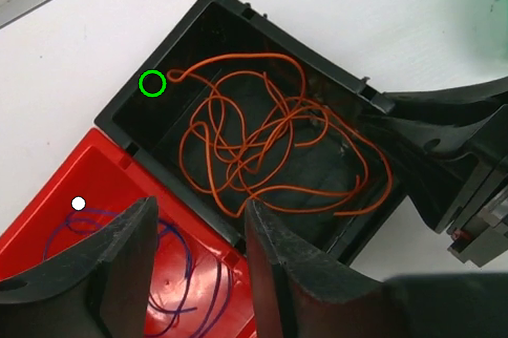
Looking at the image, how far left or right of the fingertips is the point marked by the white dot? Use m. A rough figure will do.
0.09 m left, approximately.
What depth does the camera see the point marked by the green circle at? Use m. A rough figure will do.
Close to 0.27 m.
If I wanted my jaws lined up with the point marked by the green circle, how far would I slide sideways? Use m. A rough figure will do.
From here, 0.03 m left.
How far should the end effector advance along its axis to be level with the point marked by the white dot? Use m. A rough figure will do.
0.08 m more.
